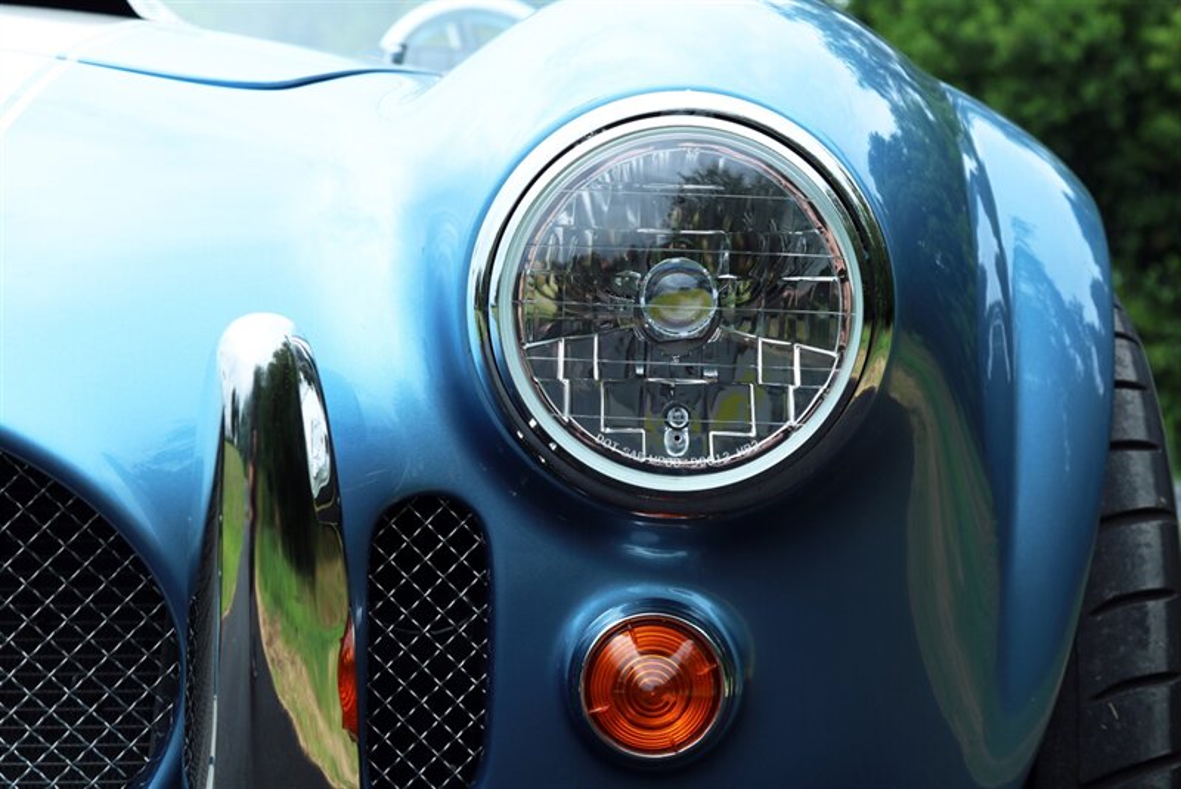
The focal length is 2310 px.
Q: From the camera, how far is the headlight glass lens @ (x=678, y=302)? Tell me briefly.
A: The camera is 1079 millimeters from the headlight glass lens @ (x=678, y=302).
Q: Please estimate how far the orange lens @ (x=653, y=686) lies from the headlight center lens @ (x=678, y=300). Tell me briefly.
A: 182 millimeters or so.
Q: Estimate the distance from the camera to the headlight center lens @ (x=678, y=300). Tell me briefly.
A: 1079 millimeters, roughly.
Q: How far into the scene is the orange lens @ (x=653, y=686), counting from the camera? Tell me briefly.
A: Around 1094 millimeters.
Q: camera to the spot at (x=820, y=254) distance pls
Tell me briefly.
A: It's roughly 1083 millimeters from the lens.
